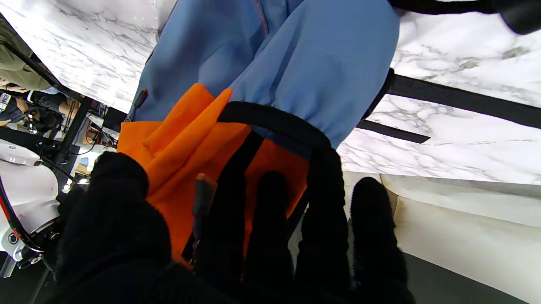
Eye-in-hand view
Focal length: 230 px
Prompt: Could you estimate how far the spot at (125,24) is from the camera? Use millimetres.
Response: 283 millimetres.

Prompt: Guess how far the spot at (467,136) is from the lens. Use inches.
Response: 10 inches.

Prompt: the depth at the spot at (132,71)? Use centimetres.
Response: 43 centimetres.

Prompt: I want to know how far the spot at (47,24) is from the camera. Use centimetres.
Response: 36 centimetres.

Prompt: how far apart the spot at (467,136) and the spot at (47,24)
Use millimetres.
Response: 612 millimetres.

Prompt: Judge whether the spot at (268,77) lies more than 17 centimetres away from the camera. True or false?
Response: False.

